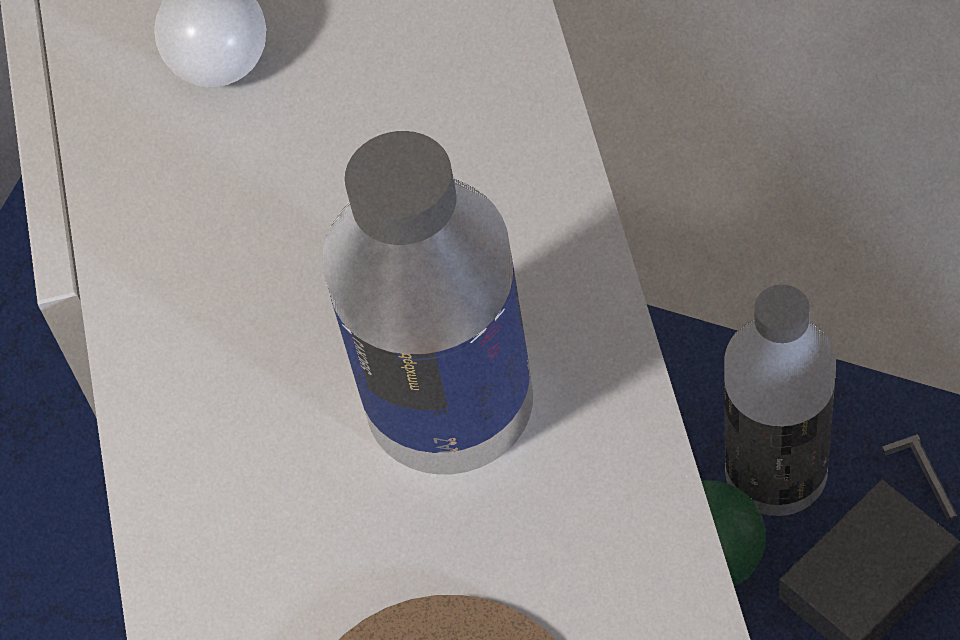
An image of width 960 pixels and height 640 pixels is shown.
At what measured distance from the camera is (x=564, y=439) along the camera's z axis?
27.26 inches

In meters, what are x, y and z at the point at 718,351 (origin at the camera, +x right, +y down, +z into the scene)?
(0.154, 0.020, 1.386)

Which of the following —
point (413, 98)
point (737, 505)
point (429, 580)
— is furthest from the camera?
point (737, 505)

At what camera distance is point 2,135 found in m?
1.48

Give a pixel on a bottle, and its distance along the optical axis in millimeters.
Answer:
(428,308), 612 millimeters

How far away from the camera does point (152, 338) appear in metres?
0.73

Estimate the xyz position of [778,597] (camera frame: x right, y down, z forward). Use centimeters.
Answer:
(18.0, 16.7, 129.2)

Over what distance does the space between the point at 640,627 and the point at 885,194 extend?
1.81 m

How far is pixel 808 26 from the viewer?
2.54 metres

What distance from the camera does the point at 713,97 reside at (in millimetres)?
2498

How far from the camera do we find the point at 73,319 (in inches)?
29.67

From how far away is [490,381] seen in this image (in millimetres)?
652

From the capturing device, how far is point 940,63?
249.1 centimetres

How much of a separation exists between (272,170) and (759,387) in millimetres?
507

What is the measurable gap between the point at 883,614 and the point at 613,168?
1261 mm

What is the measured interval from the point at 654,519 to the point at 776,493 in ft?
2.08

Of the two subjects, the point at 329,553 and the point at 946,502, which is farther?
the point at 946,502

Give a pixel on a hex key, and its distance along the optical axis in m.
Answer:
(926, 469), 1.320 m

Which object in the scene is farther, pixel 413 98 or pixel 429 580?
pixel 413 98
